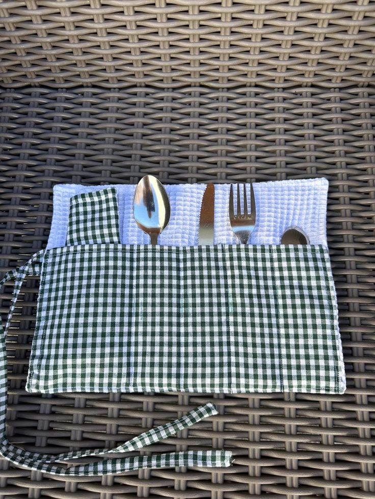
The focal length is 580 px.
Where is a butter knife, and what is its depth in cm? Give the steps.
Location: (207, 216)
Opposite edges: (205, 244), (210, 183)
Apparent size = √((210 − 205)² + (244 − 183)²) = 61 px
Real size ≈ 6.7 cm
Depth = focal length × real size / apparent size = 580 × 6.7 / 61 = 63.7 cm
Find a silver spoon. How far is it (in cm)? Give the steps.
Location: (151, 207)
Opposite edges: (148, 175), (155, 243)
Apparent size = √((155 − 148)² + (243 − 175)²) = 68 px
Real size ≈ 7.6 cm
Depth = focal length × real size / apparent size = 580 × 7.6 / 68 = 64.8 cm
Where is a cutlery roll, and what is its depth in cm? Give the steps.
Location: (184, 319)
Opposite edges: (8, 319), (337, 322)
Apparent size = √((337 − 8)² + (322 − 319)²) = 329 px
Real size ≈ 33.7 cm
Depth = focal length × real size / apparent size = 580 × 33.7 / 329 = 59.4 cm
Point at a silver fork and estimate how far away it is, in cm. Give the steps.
Location: (241, 218)
Opposite edges: (238, 183), (244, 243)
Apparent size = √((244 − 238)² + (243 − 183)²) = 60 px
Real size ≈ 6.6 cm
Depth = focal length × real size / apparent size = 580 × 6.6 / 60 = 63.8 cm
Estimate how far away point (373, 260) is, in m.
0.637
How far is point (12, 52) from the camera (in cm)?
68.5
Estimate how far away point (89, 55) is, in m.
0.682
